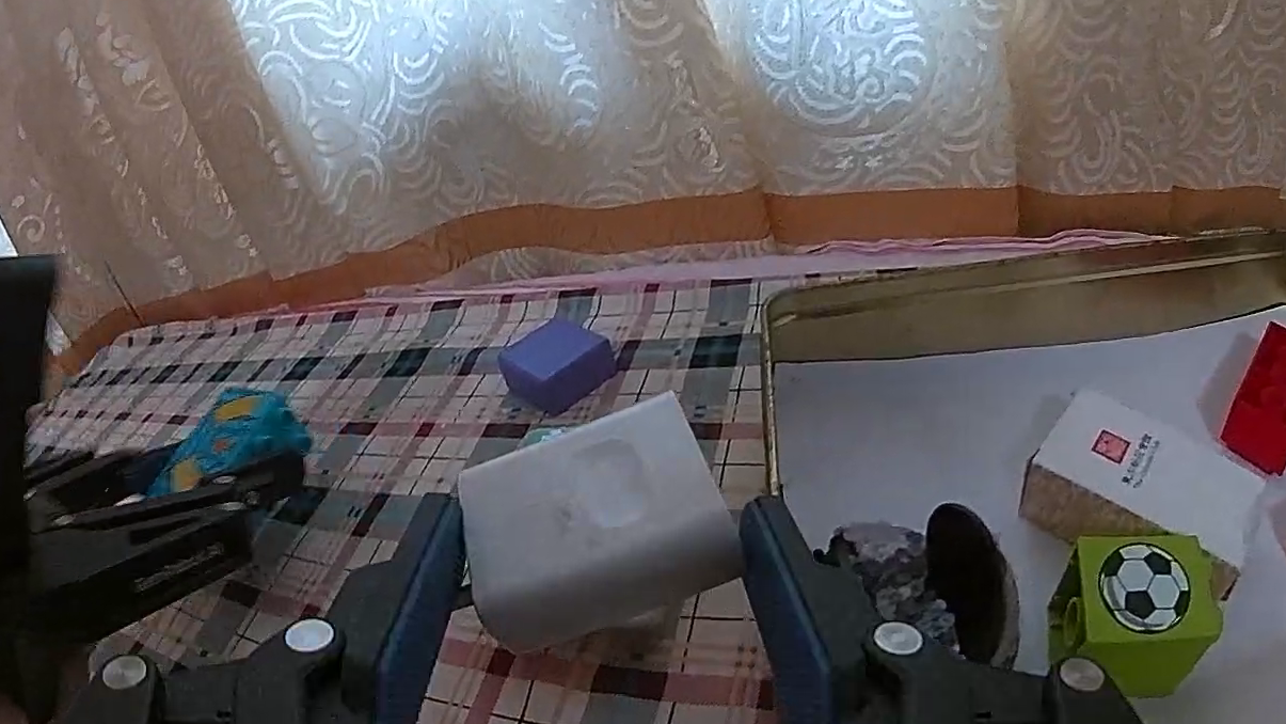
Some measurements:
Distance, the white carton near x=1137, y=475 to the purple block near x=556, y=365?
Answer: Around 224 millimeters.
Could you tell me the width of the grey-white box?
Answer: Somewhere near 46 millimeters.
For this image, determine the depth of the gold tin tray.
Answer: Roughly 208 millimeters.
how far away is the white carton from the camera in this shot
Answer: Around 135 millimeters.
